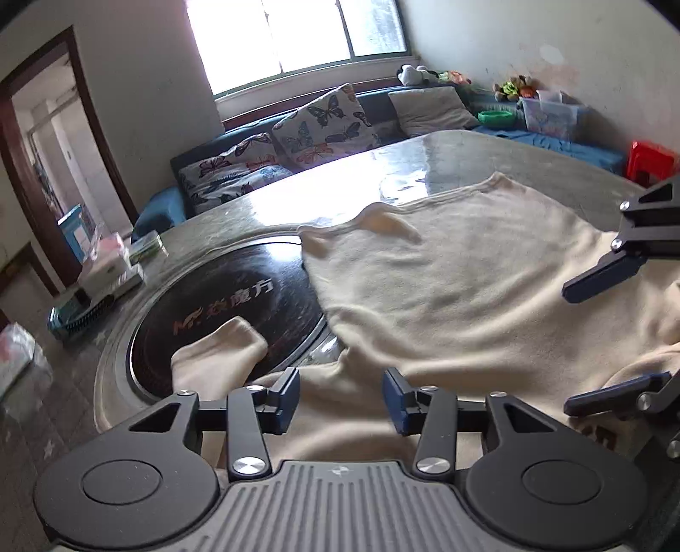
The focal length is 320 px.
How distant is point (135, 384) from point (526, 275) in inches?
13.21

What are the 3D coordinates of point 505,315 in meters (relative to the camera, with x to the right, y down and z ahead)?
(0.109, 0.011, 0.196)

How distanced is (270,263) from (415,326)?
19.0cm

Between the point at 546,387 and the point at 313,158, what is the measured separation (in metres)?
1.961

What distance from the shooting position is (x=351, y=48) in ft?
7.919

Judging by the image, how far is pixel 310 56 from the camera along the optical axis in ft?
7.694

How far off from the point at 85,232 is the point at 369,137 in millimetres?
3212

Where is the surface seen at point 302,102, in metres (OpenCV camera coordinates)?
(-0.342, -1.567, 2.158)

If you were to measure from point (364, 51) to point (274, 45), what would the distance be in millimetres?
918

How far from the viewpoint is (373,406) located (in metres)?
0.157

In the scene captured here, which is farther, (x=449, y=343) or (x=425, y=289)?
(x=425, y=289)

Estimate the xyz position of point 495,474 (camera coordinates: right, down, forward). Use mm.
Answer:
(31, 36, 52)

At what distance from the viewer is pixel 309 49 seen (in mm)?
2300

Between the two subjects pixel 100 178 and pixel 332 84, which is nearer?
pixel 332 84

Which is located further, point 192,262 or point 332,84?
point 332,84

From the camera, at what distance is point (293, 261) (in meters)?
0.321

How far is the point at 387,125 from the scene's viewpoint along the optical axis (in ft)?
6.820

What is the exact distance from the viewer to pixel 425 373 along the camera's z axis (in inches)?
6.40

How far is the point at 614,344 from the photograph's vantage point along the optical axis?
0.149m

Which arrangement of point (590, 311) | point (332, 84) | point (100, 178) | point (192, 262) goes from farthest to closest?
point (100, 178) > point (332, 84) > point (192, 262) > point (590, 311)

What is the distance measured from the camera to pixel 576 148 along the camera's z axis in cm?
132.6

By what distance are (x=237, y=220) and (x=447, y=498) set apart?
0.500 m

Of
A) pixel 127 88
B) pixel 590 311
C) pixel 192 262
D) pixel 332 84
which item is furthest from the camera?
pixel 332 84
